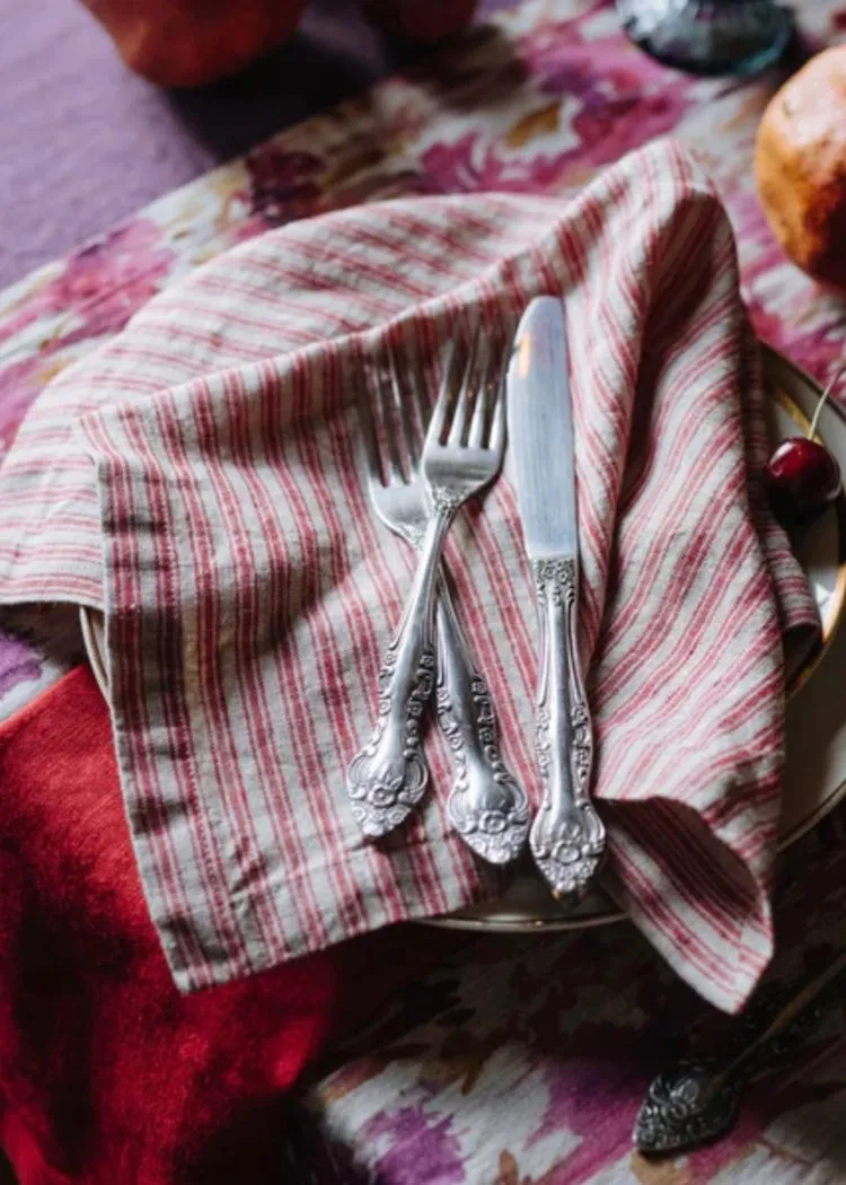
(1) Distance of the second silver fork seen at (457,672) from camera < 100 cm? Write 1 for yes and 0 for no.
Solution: 1
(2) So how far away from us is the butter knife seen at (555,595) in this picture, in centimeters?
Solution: Around 74.2 cm.
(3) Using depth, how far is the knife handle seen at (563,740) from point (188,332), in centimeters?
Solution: Around 25.7 cm.
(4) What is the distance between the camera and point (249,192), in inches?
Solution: Around 38.9 in.
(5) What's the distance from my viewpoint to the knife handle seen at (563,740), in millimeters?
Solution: Around 706 mm.
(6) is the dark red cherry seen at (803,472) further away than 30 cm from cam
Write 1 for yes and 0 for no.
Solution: 1
